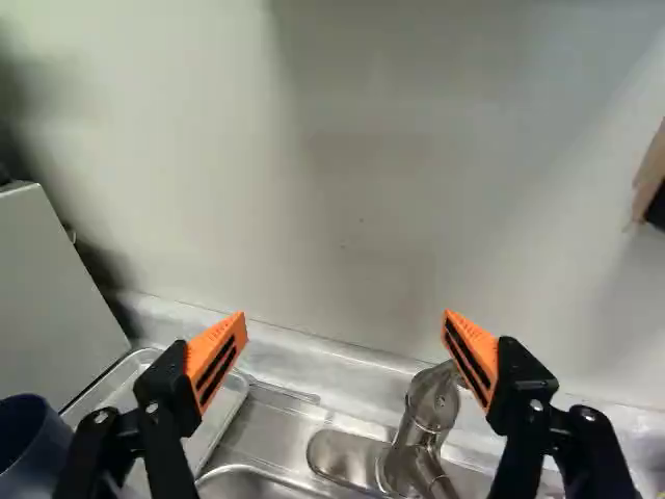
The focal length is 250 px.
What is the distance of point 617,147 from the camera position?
189 mm

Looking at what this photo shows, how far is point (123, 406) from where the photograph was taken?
0.384 metres

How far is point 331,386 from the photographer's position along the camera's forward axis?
0.399 meters

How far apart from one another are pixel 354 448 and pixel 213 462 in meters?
0.191

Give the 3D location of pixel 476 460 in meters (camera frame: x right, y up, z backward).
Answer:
(0.186, -0.277, -0.337)

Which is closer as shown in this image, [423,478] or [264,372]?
[423,478]

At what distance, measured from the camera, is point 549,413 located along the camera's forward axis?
99 millimetres

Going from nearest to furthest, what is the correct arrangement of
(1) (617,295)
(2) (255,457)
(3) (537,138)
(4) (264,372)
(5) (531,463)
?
(5) (531,463), (3) (537,138), (1) (617,295), (2) (255,457), (4) (264,372)

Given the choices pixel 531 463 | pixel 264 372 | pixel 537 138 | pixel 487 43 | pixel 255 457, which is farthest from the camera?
pixel 264 372

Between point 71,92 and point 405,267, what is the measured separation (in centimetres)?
46.0

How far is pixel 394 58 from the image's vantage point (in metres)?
0.199

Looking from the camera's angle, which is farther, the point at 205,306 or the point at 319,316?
the point at 205,306

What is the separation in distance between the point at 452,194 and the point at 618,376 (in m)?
0.314

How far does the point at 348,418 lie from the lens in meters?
0.381

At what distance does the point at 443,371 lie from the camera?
0.678 feet

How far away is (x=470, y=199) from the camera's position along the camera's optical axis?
0.779 feet

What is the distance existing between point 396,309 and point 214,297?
0.297 m

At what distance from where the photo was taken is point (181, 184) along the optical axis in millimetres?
316

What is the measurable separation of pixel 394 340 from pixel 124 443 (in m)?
0.307

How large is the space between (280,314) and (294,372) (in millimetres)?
103

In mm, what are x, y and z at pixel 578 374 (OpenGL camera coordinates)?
(297, -145, -304)

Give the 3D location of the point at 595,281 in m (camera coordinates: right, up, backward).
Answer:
(0.255, -0.022, -0.244)

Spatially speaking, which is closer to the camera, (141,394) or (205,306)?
(141,394)
